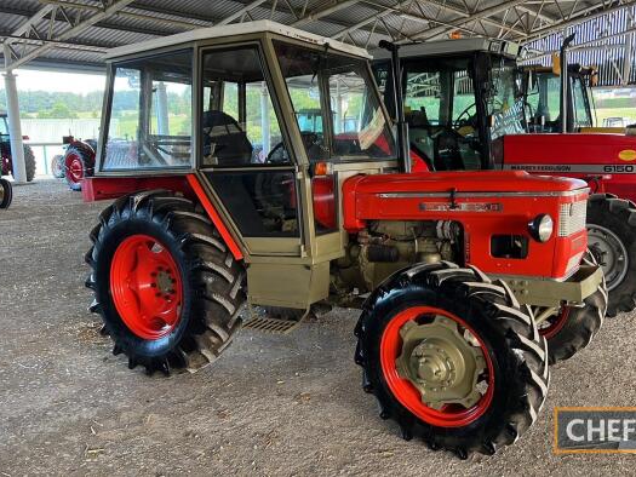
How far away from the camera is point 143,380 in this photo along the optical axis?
11.7 ft

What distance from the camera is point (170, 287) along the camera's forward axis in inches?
150

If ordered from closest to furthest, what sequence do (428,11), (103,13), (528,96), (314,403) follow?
(314,403), (528,96), (103,13), (428,11)

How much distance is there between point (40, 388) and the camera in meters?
3.51

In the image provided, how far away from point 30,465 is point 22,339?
1.92 meters

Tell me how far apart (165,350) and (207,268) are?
60 centimetres

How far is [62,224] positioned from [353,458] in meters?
8.43

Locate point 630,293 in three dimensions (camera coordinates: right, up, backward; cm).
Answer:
(240, -42, -449)

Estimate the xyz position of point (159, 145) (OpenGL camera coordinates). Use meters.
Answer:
(-0.99, 0.58, -3.69)

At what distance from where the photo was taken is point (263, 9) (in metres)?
14.8

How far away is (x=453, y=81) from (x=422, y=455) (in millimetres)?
3674

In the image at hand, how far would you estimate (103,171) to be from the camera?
3.95 meters

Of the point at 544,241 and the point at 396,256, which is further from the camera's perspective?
the point at 396,256

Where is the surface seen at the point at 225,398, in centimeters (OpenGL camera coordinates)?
(-51, -90, -330)

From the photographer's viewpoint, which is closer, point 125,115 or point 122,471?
point 122,471

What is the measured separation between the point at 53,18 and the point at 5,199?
4.02m

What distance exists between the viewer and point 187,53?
340cm

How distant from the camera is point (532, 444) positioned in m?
2.72

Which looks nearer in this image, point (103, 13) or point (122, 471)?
point (122, 471)

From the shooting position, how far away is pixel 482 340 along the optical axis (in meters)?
2.56

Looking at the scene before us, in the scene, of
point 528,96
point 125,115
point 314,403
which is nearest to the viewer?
point 314,403

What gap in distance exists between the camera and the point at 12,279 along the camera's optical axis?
6203mm

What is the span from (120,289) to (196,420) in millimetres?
1170
